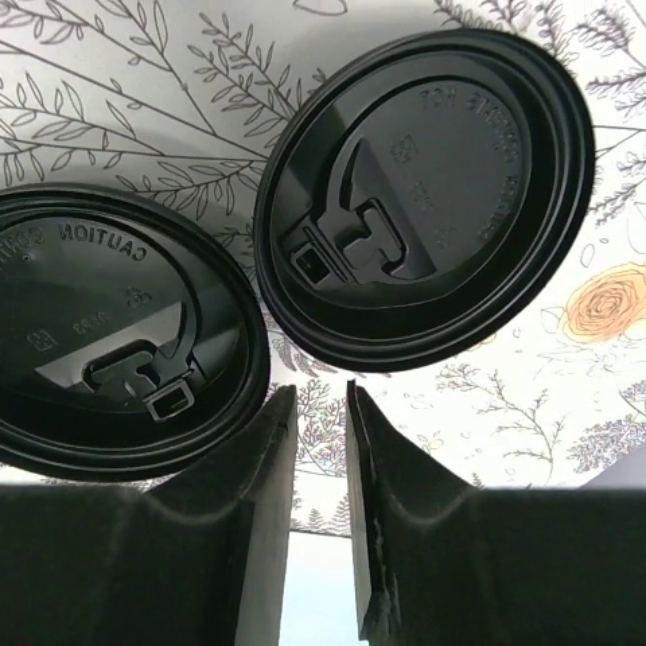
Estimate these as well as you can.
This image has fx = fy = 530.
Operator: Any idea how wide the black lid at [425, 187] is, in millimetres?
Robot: 92 millimetres
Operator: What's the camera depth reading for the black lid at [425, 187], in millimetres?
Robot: 142 millimetres
